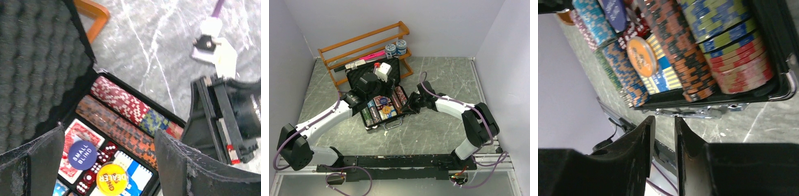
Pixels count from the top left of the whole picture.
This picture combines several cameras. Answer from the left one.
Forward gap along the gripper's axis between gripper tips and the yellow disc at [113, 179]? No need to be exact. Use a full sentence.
The fingertips would come level with the yellow disc at [113, 179] after a forward move of 1 inch.
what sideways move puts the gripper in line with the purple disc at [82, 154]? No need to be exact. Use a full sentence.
The TCP must translate sideways to align with the purple disc at [82, 154], by 2 inches left.
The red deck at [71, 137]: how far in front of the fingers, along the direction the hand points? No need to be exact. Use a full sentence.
In the gripper's forward direction, the gap from the tips to the red deck at [71, 137] measures 4 inches.
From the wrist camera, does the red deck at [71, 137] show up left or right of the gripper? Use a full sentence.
For alignment with the red deck at [71, 137], the direction of travel is left.
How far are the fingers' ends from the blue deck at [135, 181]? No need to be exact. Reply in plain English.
Distance from the fingertips to the blue deck at [135, 181]: 8 inches.
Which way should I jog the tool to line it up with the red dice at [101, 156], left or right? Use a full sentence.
From the hand's current position, the red dice at [101, 156] is to the left.
